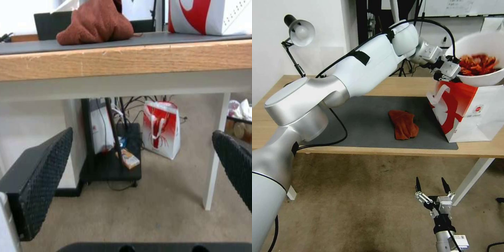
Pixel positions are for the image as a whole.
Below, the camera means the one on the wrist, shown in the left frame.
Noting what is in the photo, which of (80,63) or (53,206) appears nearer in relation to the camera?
(80,63)

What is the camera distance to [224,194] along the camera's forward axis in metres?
1.08

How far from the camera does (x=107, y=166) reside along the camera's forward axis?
1242 mm

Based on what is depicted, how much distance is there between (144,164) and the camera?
137.6 cm

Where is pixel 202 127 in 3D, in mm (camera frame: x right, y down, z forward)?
(774, 12, 1706)

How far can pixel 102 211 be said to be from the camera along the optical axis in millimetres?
1048

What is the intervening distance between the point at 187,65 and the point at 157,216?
3.059 feet

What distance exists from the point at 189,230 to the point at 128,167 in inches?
19.10

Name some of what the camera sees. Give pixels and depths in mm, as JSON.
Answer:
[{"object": "towel", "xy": [95, 22], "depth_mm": 260}]

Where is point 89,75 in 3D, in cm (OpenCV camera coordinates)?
(-4.4, -4.5, 20.5)

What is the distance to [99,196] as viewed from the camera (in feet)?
3.76

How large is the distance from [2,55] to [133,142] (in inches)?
50.31

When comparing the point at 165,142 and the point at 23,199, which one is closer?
the point at 23,199

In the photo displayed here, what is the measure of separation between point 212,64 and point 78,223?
101.5cm

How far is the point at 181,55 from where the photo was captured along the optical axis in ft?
0.63

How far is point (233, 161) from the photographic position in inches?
3.94

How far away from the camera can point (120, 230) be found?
0.95 meters

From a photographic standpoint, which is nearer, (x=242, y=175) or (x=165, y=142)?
(x=242, y=175)
